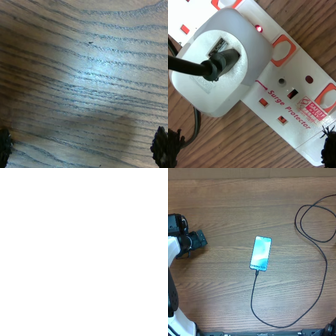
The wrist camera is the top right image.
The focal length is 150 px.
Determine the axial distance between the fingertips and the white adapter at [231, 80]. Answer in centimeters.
About 1.0 centimeters.

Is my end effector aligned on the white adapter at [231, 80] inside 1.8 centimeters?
nope

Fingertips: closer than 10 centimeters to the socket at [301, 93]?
yep

